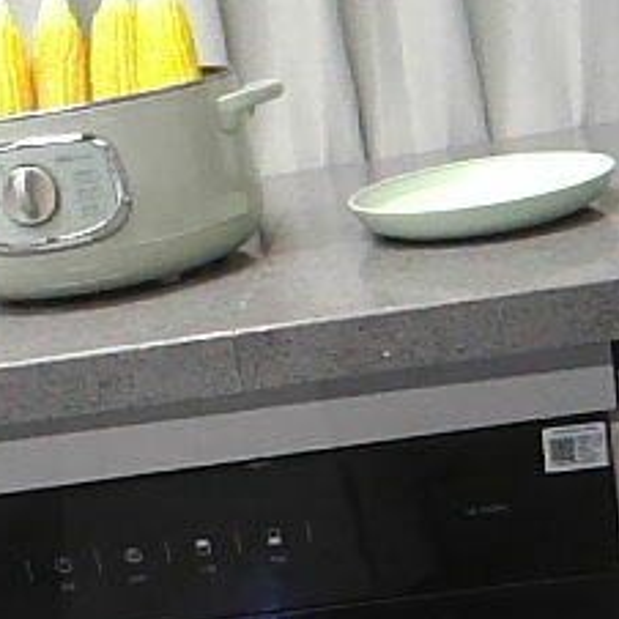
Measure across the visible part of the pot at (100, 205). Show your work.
Physical size ~ 12.2 cm
Endpoints: (84, 104), (114, 285)
Size in pixels = sqrt((114 - 84)**2 + (285 - 104)**2) = 183 px
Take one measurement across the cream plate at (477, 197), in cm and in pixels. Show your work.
Physical size ~ 17.8 cm
Endpoints: (359, 219), (610, 173)
Size in pixels = sqrt((610 - 359)**2 + (219 - 173)**2) = 255 px
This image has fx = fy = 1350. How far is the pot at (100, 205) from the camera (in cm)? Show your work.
Distance = focal length * physical size / size in pixels = 1350 * 12.2 / 183 = 90.0 cm
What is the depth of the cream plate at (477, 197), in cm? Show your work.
Distance = focal length * physical size / size in pixels = 1350 * 17.8 / 255 = 94.2 cm
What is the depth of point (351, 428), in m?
0.85
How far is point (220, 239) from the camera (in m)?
0.97
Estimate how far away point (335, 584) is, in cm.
89.1
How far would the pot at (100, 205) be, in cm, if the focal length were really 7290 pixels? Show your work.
Distance = focal length * physical size / size in pixels = 7290 * 12.2 / 183 = 486.0 cm
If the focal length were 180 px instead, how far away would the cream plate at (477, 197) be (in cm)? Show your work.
Distance = focal length * physical size / size in pixels = 180 * 17.8 / 255 = 12.6 cm
